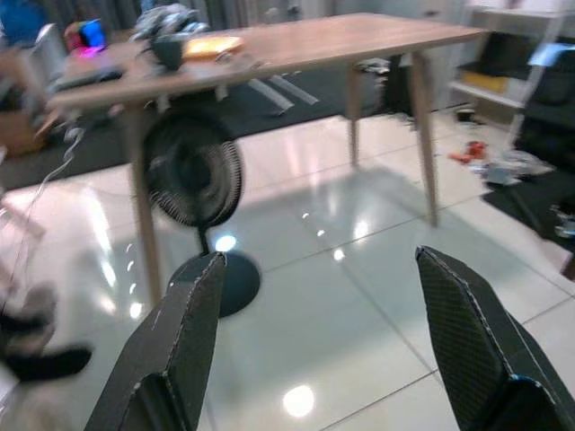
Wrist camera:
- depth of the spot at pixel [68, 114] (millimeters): 698
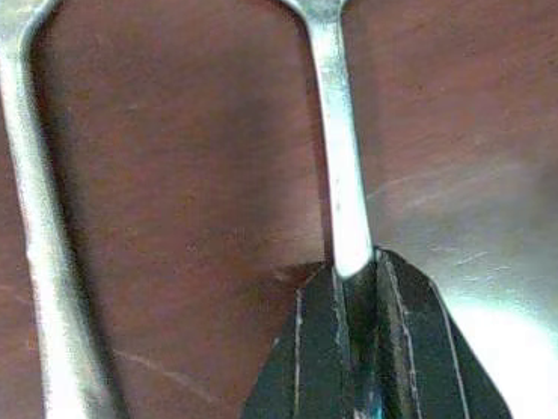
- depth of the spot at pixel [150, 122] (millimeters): 110
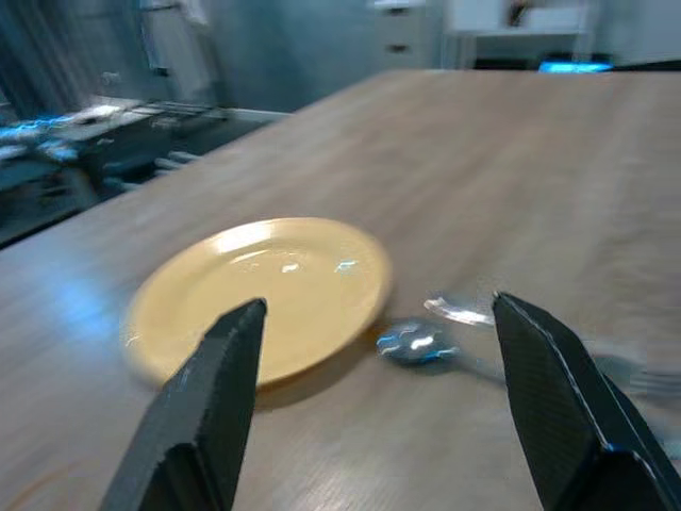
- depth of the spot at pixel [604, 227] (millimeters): 363
